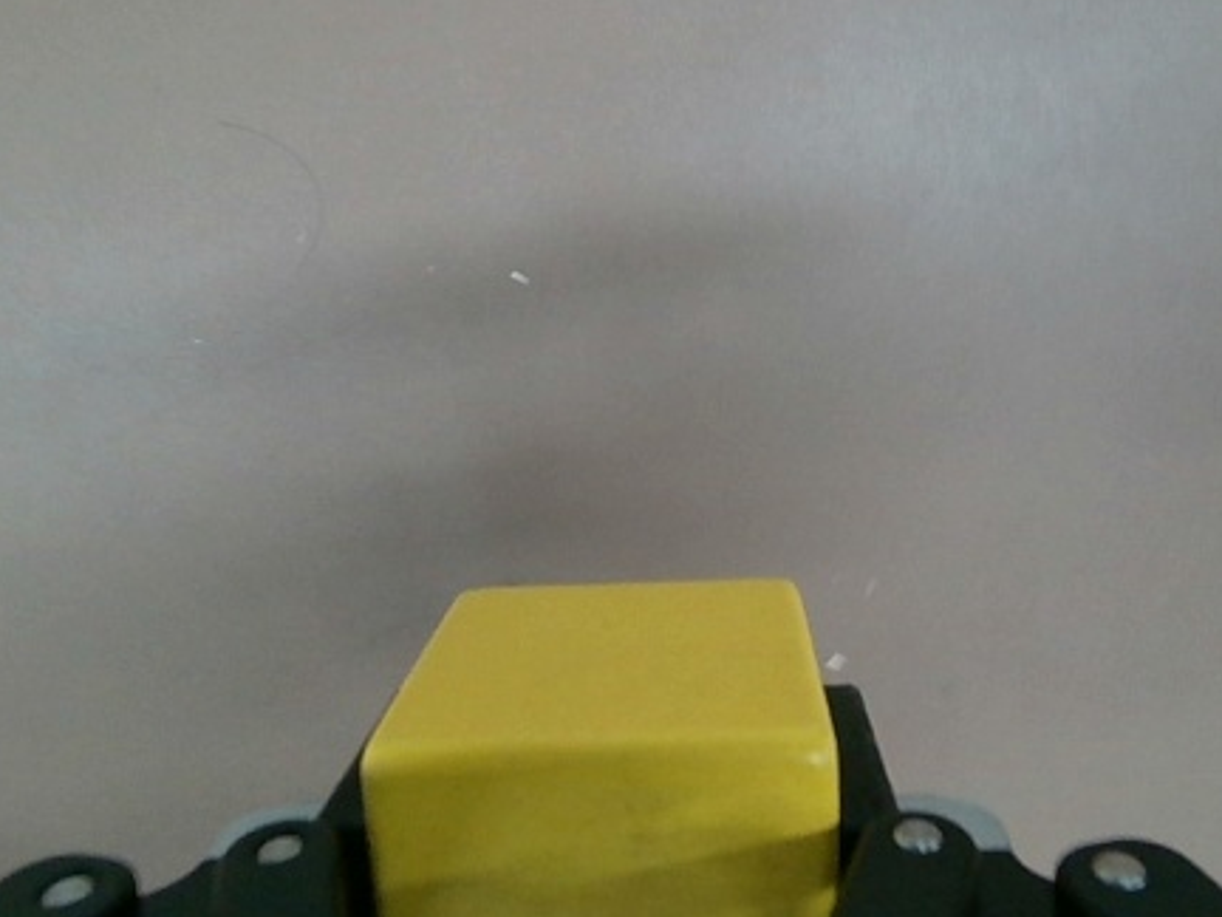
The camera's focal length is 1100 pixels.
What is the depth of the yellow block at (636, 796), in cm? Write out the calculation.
Actual size ≈ 5.1 cm
Edges: (366, 796), (835, 796)
Size in pixels = 835 - 366 = 469 px
Depth = focal length * actual size / size in pixels = 1100 * 5.1 / 469 = 12.0 cm
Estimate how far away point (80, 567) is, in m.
0.400
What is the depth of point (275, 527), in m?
0.393
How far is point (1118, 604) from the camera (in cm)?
37.4
